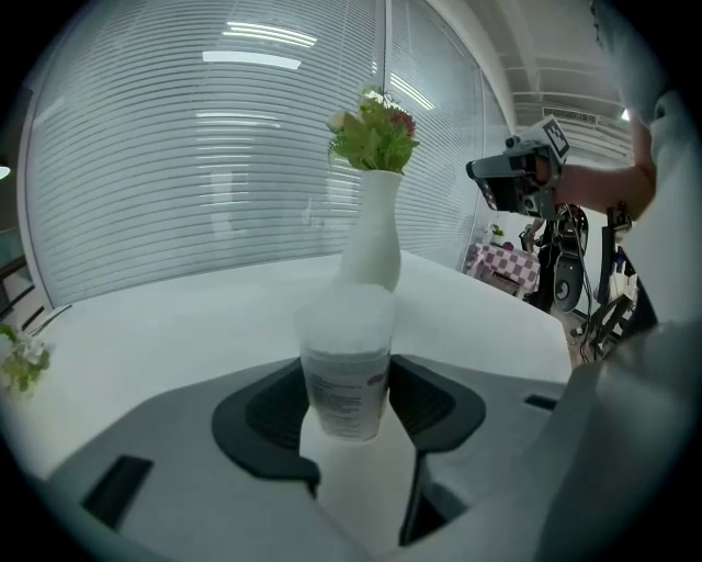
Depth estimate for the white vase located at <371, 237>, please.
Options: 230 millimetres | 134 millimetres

230 millimetres

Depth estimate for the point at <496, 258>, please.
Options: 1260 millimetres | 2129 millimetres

1260 millimetres

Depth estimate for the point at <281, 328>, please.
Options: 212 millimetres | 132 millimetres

212 millimetres

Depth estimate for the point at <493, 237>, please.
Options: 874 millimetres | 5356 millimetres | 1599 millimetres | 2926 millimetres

1599 millimetres

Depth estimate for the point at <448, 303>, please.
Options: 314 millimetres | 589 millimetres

314 millimetres

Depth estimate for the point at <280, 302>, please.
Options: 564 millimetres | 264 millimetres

264 millimetres

